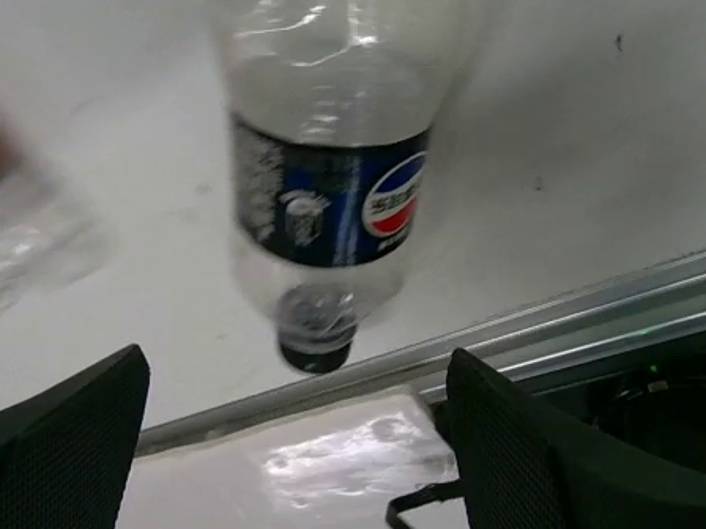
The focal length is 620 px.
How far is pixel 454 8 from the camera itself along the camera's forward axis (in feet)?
0.588

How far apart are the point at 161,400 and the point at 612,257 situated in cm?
23.5

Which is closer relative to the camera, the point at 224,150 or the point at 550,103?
the point at 550,103

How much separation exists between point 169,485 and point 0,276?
198 mm

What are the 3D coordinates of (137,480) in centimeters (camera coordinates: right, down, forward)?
(-13.7, 13.8, 38.0)

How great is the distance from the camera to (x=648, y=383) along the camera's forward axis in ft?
0.805

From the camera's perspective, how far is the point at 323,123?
150 mm

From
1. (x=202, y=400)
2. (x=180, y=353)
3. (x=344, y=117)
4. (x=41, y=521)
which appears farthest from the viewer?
(x=202, y=400)

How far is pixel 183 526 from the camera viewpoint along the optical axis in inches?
16.10

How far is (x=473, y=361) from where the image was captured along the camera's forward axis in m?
0.134

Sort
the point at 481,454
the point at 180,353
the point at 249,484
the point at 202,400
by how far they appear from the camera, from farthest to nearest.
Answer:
the point at 249,484, the point at 202,400, the point at 180,353, the point at 481,454

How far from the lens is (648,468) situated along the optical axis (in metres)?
0.079

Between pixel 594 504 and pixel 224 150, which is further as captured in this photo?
pixel 224 150

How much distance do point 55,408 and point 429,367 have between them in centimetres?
20.0

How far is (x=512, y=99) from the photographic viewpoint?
0.195 m

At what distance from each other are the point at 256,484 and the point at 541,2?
29.4cm

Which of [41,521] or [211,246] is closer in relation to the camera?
[41,521]

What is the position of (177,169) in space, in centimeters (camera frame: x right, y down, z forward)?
(-6.6, -3.5, 22.9)

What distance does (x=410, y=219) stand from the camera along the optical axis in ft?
0.614

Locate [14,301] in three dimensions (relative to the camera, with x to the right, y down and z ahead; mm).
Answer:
(-165, 18, 291)

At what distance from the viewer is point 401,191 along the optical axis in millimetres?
170

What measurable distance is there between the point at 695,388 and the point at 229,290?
188mm

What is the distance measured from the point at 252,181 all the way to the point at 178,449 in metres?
0.245
